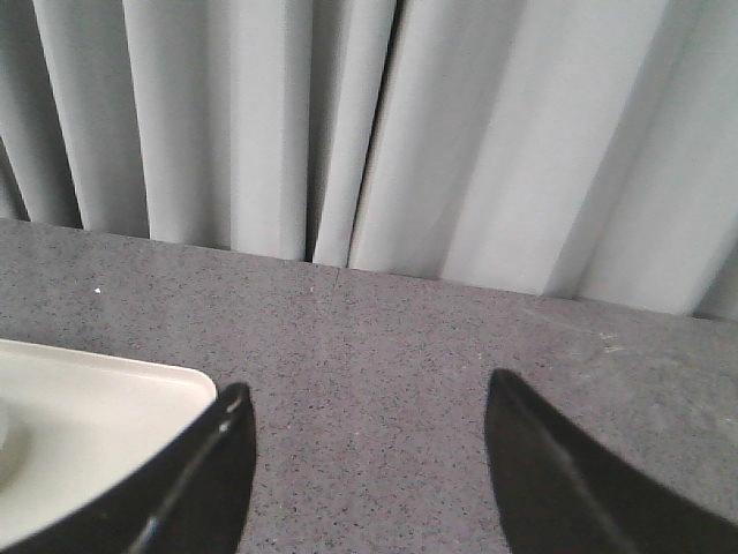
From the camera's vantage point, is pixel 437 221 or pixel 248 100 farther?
pixel 437 221

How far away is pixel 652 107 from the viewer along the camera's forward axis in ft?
1.807

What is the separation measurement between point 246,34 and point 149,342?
12.02 inches

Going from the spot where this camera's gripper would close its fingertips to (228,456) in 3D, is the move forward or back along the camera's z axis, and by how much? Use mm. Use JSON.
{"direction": "back", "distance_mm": 26}

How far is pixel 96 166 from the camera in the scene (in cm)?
65.0

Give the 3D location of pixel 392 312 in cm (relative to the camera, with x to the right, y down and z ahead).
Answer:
(3.0, 5.3, 61.7)

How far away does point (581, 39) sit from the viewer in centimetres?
51.8

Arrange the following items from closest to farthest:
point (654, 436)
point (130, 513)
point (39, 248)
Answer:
point (130, 513) → point (654, 436) → point (39, 248)

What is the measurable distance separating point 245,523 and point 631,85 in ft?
1.754

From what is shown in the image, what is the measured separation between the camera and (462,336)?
0.598 m

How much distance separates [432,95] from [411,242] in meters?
0.181

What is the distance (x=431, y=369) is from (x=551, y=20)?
34.3cm

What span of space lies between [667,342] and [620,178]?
188mm

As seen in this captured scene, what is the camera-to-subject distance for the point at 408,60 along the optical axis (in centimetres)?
52.7

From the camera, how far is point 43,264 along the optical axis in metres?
0.620

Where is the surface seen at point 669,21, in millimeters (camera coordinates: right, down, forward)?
(262, -208, 493)

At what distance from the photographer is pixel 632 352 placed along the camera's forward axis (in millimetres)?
607

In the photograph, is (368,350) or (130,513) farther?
(368,350)

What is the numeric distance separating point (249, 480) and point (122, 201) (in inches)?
25.79

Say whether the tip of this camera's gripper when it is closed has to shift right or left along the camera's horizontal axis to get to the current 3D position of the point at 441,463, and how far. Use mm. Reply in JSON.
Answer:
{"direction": "right", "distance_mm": 60}

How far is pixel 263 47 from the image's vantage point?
535mm

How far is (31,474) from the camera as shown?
16.68 inches

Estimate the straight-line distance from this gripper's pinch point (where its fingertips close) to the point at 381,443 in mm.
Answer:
384

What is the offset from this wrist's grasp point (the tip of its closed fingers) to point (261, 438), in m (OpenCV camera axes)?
(-0.090, 0.113, 0.357)

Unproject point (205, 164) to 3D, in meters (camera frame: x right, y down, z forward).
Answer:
(-0.181, -0.113, 0.648)

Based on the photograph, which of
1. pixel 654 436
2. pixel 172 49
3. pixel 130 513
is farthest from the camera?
pixel 172 49

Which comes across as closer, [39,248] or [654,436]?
[654,436]
